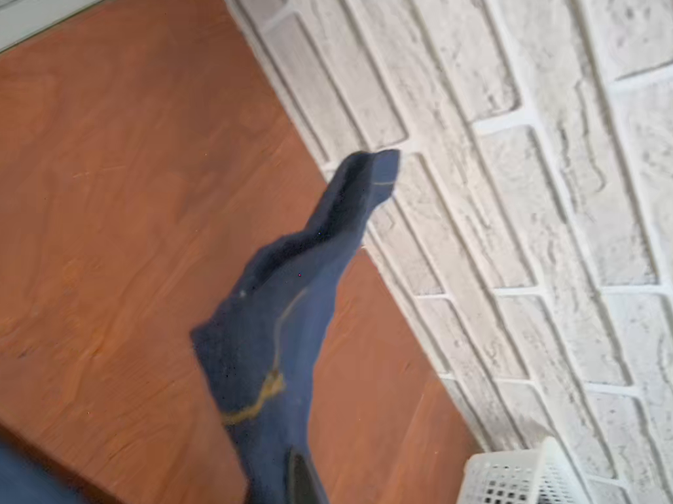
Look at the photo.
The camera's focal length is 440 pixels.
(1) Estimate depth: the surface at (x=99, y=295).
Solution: 0.293 meters
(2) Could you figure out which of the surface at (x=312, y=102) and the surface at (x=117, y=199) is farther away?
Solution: the surface at (x=312, y=102)
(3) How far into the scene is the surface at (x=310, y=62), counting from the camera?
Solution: 0.394 meters
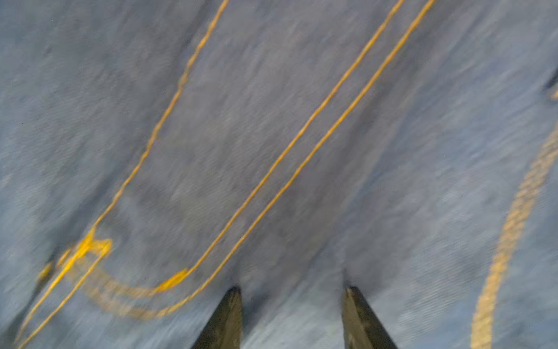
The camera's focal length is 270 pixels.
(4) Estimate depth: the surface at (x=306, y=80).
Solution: 0.079 meters
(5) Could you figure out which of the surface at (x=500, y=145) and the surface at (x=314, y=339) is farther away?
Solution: the surface at (x=314, y=339)
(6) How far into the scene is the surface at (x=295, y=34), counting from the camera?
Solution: 0.075 meters
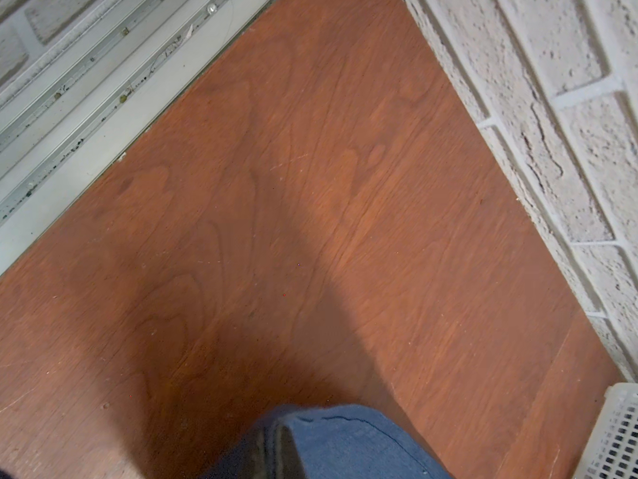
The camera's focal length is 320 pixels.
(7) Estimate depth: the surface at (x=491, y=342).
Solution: 0.407 meters
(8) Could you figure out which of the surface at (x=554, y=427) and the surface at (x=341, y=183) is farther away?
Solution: the surface at (x=554, y=427)
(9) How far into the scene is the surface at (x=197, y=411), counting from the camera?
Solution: 0.233 meters
